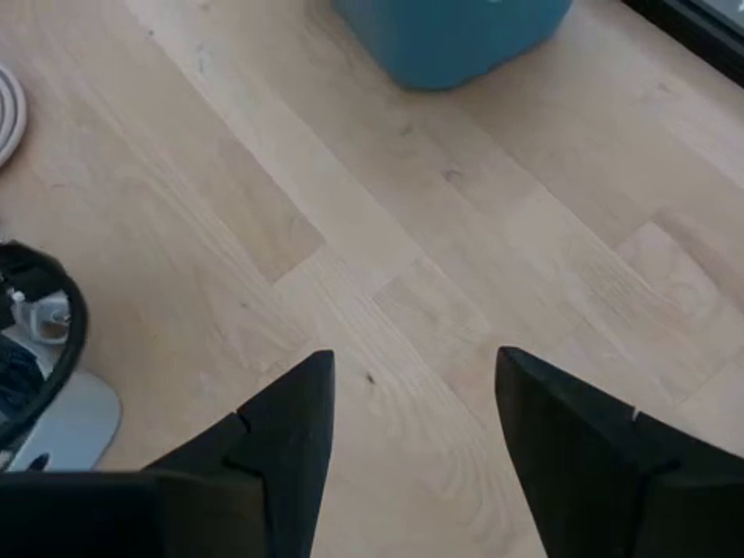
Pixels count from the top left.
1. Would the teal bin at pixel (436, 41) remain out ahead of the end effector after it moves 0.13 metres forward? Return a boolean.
true
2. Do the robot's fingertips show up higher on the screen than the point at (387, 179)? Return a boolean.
False.
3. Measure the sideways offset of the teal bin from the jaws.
It comes to 0.034 metres right.
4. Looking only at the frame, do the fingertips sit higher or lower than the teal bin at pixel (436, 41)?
In the frame, the fingertips appear lower than the teal bin at pixel (436, 41).
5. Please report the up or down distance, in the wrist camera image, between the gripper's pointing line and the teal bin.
A correction of 0.089 metres up.
